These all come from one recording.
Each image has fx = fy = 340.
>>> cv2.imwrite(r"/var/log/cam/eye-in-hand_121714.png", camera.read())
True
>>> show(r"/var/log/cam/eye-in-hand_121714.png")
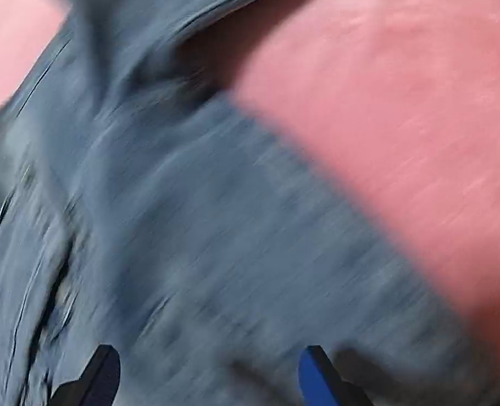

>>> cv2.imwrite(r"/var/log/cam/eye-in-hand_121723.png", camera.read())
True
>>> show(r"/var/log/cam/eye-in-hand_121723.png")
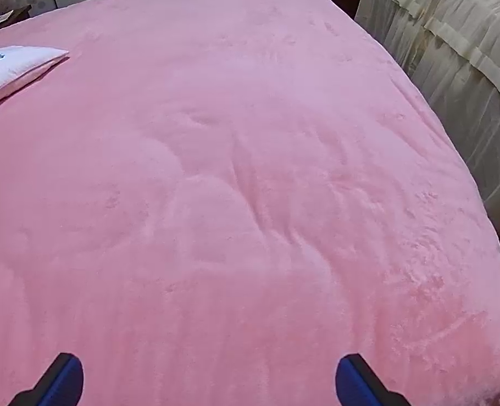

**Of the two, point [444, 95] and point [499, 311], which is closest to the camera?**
point [499, 311]

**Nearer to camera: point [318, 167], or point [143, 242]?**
point [143, 242]

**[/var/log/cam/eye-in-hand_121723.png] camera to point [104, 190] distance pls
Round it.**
0.59 m

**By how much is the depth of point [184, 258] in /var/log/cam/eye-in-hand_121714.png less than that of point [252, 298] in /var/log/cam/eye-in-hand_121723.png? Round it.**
0.31 m

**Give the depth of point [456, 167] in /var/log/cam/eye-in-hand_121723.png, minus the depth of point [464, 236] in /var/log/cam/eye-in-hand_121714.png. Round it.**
0.51 m

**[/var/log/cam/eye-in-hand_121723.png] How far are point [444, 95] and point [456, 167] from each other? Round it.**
0.81 m

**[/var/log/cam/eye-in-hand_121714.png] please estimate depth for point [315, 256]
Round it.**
0.15 m

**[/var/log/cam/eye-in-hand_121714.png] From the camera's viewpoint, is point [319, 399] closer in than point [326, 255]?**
yes

